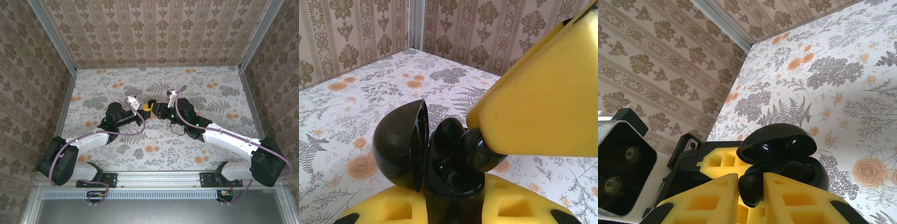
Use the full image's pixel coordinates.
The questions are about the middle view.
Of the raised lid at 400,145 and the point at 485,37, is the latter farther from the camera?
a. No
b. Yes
b
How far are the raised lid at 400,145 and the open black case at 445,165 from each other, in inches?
0.7 inches
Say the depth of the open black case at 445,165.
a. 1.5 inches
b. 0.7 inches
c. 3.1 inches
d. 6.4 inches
c
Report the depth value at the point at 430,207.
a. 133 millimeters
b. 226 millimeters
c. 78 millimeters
c
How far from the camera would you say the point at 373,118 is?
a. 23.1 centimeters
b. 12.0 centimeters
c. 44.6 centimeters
c
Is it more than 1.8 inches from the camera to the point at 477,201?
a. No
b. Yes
b
